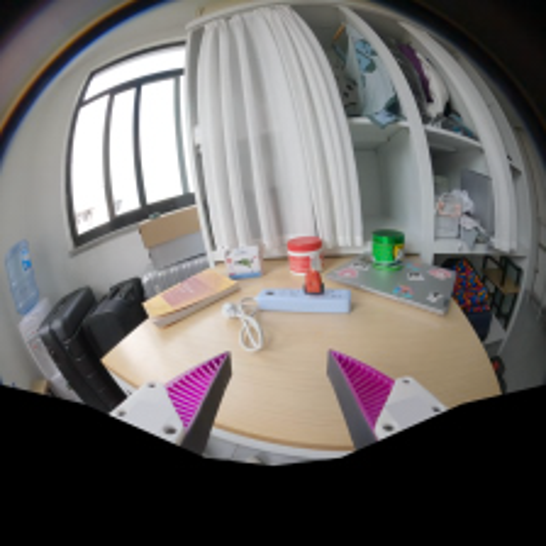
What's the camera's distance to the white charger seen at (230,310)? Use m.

0.406 m

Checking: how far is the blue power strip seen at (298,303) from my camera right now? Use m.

0.407 m

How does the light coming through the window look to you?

Very bright, washed out

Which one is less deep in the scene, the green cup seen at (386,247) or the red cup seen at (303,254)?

the green cup

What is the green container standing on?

The laptop

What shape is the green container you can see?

Cylindrical

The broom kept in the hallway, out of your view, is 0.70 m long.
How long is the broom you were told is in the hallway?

0.70 m

